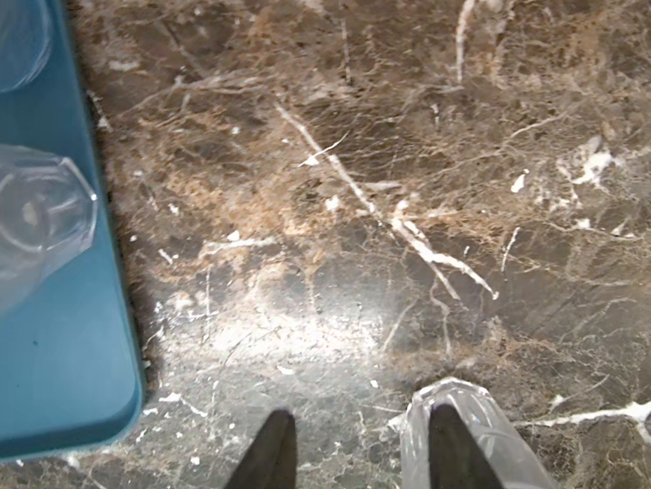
(1) State whether the gripper appears to the left or right of the teal-blue tray at (37,390) in the photo.
Solution: right
(2) Is advancing the gripper 7 cm enough to take its fingertips past the teal-blue tray at (37,390)? True or false?
Solution: false
